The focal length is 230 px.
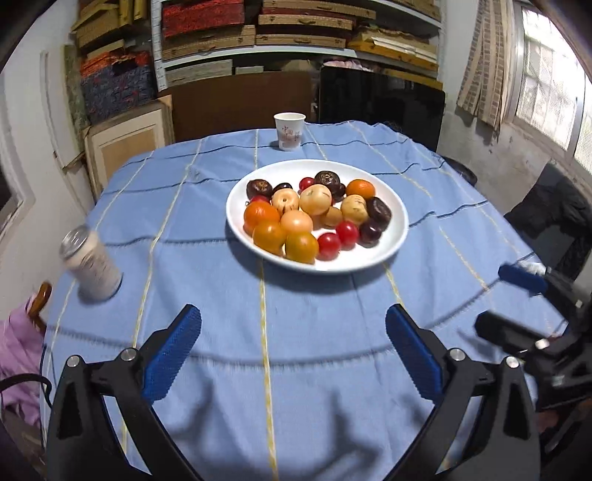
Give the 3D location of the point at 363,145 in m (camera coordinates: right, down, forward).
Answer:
(0.191, -0.263, 0.550)

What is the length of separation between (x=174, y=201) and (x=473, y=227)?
1.816 ft

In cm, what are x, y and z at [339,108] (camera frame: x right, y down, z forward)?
(27.7, -79.5, 115.1)

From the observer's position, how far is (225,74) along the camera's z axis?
1004 millimetres

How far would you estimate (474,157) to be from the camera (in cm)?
115.0

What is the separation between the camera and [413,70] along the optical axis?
42.55 inches

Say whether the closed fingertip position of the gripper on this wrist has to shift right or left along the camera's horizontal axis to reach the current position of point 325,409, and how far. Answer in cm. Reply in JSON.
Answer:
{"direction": "right", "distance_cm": 2.9}

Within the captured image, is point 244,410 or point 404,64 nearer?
point 244,410

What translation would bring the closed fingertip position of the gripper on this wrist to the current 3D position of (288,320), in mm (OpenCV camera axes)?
(-4, 44, 96)

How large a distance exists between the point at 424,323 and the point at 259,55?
4.801 feet

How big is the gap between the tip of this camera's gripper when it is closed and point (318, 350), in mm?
104

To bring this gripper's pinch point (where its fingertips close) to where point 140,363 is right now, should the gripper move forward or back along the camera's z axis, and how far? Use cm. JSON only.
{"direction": "back", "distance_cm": 7.2}

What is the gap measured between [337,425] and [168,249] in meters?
0.294

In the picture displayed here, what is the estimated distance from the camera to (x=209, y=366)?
18.5 cm

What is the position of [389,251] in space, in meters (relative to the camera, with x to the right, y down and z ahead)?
(0.110, 0.009, 0.243)

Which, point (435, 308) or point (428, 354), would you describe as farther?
point (435, 308)

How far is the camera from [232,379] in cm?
17.9

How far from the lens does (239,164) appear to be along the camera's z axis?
462 millimetres

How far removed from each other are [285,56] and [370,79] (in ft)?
1.728

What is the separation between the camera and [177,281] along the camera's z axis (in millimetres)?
251

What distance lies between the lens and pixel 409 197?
1.251 feet

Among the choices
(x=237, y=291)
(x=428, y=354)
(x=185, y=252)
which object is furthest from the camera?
(x=185, y=252)

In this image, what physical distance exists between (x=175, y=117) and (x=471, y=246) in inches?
56.37

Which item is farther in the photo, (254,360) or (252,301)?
(252,301)

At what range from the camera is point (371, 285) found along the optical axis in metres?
0.258

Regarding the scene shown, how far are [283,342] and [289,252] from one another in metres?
0.095

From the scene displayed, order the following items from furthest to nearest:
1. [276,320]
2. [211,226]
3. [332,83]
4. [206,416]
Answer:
[332,83] > [211,226] > [276,320] > [206,416]
